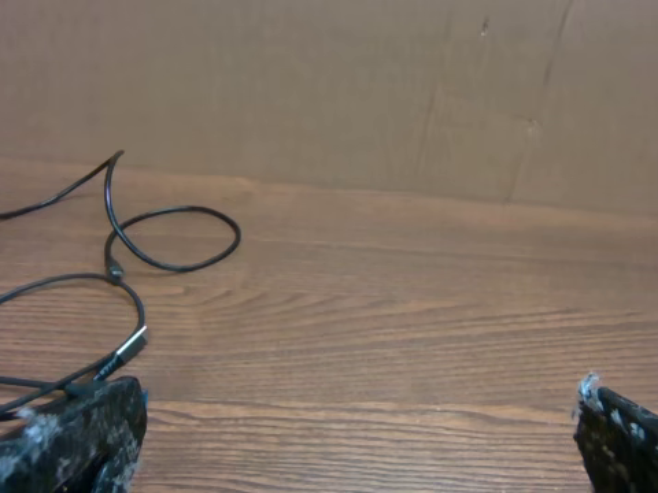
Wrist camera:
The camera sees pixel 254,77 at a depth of 21.9 inches.
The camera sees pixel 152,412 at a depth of 11.3 inches.
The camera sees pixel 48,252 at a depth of 16.7 inches.
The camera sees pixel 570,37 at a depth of 20.9 inches.
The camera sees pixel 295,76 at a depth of 21.9 inches.
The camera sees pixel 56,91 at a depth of 22.2 inches.
